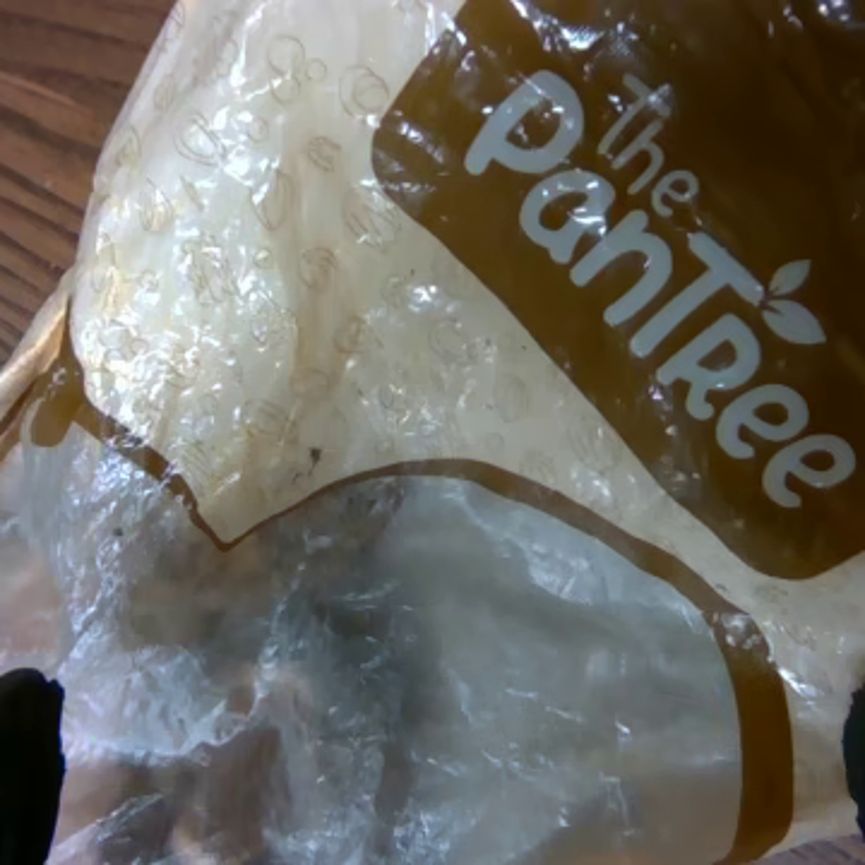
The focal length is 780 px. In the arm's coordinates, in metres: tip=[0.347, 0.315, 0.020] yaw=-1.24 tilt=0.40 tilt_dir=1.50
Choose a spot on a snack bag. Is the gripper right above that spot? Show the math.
Snack bag: pixel (306, 479)
Where the gripper would land: (487, 691)
Gap right in the picture ≈ -0.025 m
Gap up in the picture ≈ 0.026 m
Picture right, in the arm's axes = (cos(yaw), sin(yaw)) = (cos(-1.24), sin(-1.24)) = (0.325, -0.946)
Picture up, in the arm's axes = (-sin(yaw), cos(yaw)) = (0.946, 0.325)
Move = gap right × picture right + gap up × picture up = -0.025 × (0.325, -0.946) + 0.026 × (0.946, 0.325) = (0.016, 0.032) m
Target = tip + move = (0.347, 0.315) + (0.016, 0.032) = (0.363, 0.347) m
Distance to move = √(0.016² + 0.032²) = 0.036 m
Lined up (within 0.02 m)? 0.036 ≥ 0.02, so no
